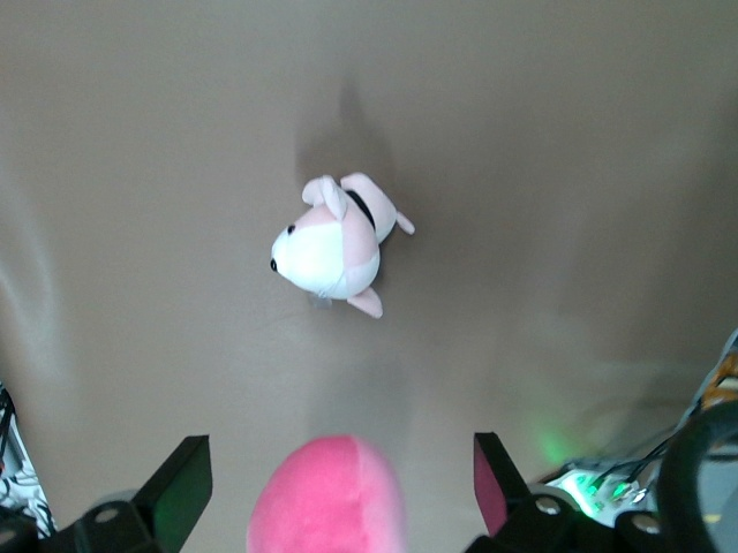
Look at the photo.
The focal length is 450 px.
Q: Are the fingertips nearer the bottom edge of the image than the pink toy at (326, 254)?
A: Yes
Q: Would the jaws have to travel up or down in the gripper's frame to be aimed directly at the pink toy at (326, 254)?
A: Up
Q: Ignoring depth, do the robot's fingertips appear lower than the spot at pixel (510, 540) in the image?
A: No
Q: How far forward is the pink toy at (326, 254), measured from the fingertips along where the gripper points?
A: 28 cm
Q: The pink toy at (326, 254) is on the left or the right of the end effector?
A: Left
